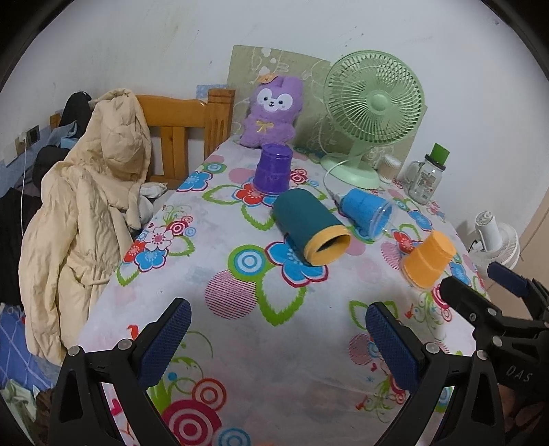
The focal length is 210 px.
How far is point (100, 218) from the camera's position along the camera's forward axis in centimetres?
27.5

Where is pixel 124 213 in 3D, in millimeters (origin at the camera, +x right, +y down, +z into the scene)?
(-364, -62, 405)

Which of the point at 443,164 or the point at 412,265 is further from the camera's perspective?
the point at 443,164

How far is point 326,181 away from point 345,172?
6.5 cm

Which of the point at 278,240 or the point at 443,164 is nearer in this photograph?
the point at 278,240

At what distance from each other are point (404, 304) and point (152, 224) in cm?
37.5

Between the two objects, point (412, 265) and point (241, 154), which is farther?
point (241, 154)

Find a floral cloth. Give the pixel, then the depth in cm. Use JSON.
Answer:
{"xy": [240, 308], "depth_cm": 20.9}

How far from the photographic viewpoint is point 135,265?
212 millimetres

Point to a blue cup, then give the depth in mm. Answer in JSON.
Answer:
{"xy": [367, 211], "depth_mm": 311}

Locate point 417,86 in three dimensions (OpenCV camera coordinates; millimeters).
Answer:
(280, -305, 266)

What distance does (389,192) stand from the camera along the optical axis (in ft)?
1.670

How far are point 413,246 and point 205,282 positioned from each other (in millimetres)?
369

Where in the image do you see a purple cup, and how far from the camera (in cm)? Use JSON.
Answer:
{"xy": [272, 168], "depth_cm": 33.3}

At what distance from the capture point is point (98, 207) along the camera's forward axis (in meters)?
0.284

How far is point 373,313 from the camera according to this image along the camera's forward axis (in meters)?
0.100

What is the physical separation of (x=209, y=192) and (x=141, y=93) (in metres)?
0.538

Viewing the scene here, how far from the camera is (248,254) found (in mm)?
264

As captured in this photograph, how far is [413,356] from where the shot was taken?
0.196 feet

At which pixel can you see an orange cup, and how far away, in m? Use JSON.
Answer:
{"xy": [429, 259], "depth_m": 0.247}

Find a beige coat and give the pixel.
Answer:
(89, 206)

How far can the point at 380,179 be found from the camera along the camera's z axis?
56.0 cm
